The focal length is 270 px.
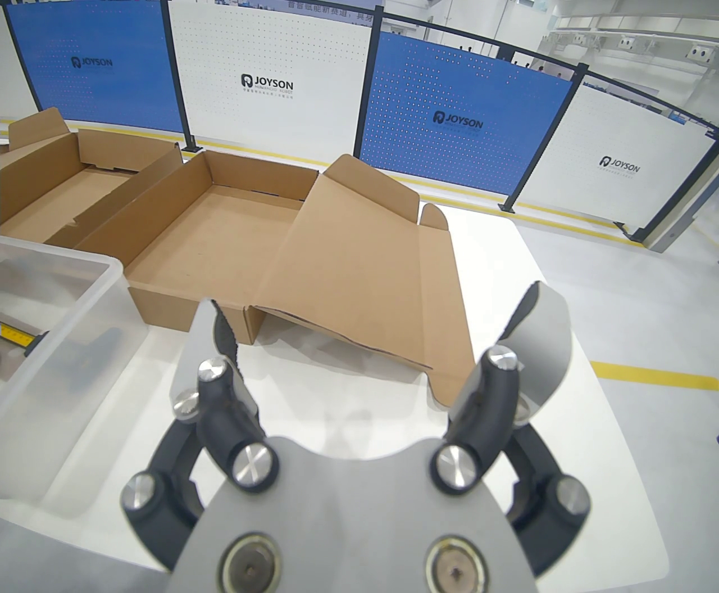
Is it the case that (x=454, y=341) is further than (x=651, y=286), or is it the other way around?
(x=651, y=286)

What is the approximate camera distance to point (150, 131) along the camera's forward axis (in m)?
2.34

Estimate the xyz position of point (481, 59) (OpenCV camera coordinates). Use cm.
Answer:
(86.5, -158.0, 178.5)

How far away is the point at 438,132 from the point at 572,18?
2.07m

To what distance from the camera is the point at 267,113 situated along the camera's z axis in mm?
2185

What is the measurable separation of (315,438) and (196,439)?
0.643ft

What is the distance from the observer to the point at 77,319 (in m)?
0.19

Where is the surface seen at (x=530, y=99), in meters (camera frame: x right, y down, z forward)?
(1.288, -1.385, 1.911)

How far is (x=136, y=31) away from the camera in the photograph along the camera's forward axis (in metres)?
1.79

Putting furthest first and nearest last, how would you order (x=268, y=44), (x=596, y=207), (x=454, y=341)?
(x=596, y=207) > (x=268, y=44) > (x=454, y=341)

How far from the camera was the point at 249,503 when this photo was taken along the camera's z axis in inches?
2.06

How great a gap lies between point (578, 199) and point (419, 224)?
2.78 meters

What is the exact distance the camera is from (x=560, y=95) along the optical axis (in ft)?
6.09

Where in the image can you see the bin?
(62,337)

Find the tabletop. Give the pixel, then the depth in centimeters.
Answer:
[498, 262], 48.6 centimeters

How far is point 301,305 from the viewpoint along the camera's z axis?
0.926ft

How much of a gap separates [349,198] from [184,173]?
10.77 inches

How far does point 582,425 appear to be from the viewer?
0.963 ft

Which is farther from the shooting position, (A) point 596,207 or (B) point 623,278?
(A) point 596,207
